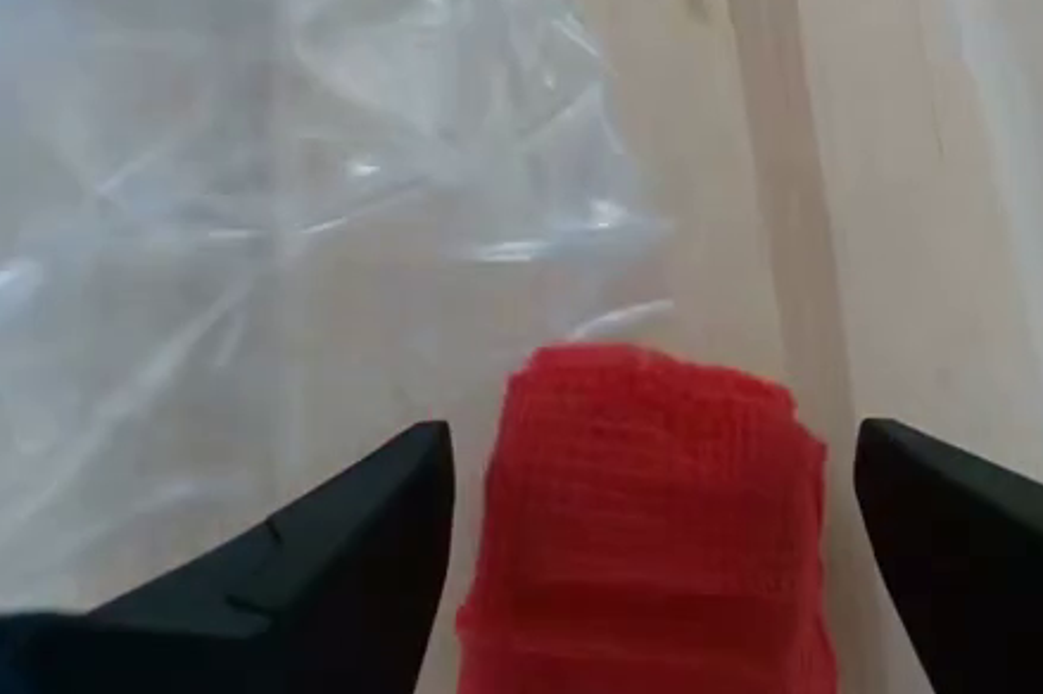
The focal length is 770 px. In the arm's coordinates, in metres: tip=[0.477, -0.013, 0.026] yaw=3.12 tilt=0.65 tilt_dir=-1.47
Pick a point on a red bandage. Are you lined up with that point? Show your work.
Red bandage: at (645, 633)
Going straight down, the gripper lands at: (660, 462)
Error right in the picture ≈ -0.003 m
Error up in the picture ≈ -0.023 m
Picture right, in the arm's axes = (cos(yaw), sin(yaw)) = (cos(3.12), sin(3.12)) = (-1.000, 0.022)
Picture up, in the arm's axes = (-sin(yaw), cos(yaw)) = (-0.022, -1.000)
Move = error right · picture right + error up · picture up = -0.003 · (-1.000, 0.022) + (-0.023) · (-0.022, -1.000) = (0.004, 0.023) m
Target = tip + move = (0.477, -0.013) + (0.004, 0.023) = (0.481, 0.010) m
Distance to move = √(0.004² + 0.023²) = 0.023 m
Lined up (within 0.02 m)? 0.023 ≥ 0.02, so no
